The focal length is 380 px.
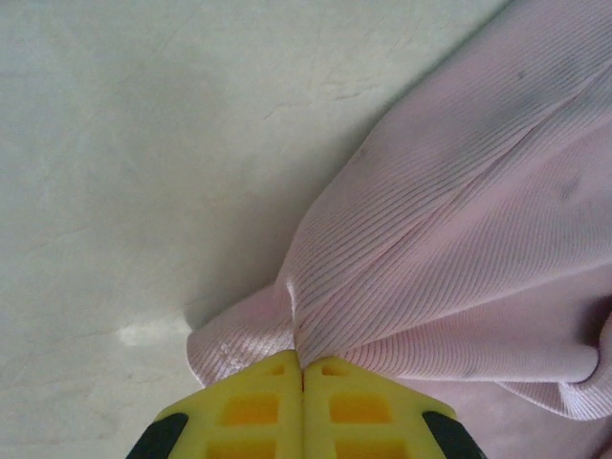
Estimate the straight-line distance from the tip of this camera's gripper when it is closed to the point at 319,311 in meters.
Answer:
0.016

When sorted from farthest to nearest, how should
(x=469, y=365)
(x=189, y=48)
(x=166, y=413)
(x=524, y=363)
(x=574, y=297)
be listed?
(x=574, y=297) → (x=524, y=363) → (x=469, y=365) → (x=189, y=48) → (x=166, y=413)

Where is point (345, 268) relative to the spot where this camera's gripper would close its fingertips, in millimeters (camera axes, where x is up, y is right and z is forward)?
(25, 11, 9)

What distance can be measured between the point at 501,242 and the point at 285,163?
7.9cm

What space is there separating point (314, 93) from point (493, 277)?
84mm

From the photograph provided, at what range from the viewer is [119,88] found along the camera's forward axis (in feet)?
0.325

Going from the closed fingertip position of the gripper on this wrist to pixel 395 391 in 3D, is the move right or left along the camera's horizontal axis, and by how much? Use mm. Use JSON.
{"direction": "right", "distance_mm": 17}

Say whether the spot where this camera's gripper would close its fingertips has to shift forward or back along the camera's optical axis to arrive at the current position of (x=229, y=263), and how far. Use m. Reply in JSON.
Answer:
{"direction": "forward", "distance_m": 0.031}

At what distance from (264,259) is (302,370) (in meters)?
0.054

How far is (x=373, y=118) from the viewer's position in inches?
4.86

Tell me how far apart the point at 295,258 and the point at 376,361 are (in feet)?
0.120

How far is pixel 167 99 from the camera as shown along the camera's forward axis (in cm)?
10.3

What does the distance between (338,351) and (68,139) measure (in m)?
0.090

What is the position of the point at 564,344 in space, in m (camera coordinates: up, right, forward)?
(-0.053, 0.124, 0.174)

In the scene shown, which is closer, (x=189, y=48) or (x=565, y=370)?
(x=189, y=48)

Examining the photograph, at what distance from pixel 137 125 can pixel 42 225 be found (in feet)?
0.126

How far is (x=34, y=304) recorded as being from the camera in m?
0.110

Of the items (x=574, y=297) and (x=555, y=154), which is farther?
(x=574, y=297)

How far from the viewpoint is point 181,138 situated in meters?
0.108

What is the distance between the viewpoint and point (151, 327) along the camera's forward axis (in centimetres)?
12.3

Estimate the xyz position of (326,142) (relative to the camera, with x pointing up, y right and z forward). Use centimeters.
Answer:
(2.9, 0.8, 12.1)

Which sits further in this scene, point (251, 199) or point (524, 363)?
point (524, 363)

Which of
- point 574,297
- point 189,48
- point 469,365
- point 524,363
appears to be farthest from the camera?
point 574,297

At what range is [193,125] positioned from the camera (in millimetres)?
108

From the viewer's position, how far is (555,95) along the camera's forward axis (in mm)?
128

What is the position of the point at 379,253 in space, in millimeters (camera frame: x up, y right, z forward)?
(-6, 22, 104)

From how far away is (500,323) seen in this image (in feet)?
0.497
